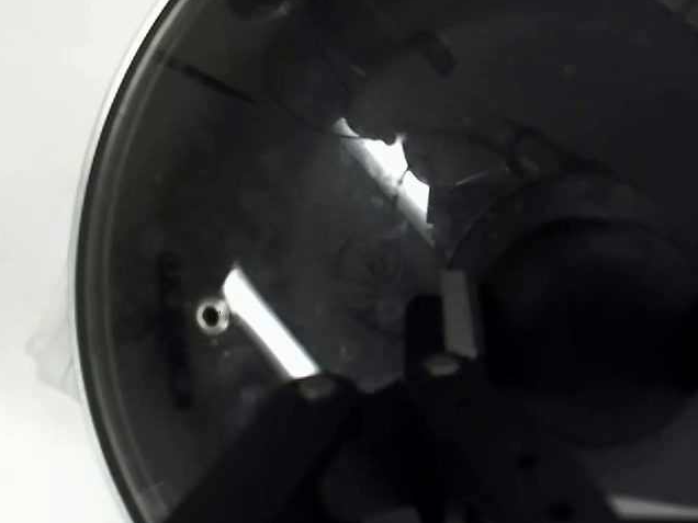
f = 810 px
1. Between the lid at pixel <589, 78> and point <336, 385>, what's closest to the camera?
point <336, 385>
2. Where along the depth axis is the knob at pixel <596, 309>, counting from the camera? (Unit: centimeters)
14.7 centimeters
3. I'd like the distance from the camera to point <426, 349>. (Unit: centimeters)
13.8 centimeters
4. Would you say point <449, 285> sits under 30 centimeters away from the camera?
yes
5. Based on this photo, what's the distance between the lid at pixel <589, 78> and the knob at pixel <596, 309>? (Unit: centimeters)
14.8 centimeters
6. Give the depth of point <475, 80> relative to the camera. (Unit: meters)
0.274 meters
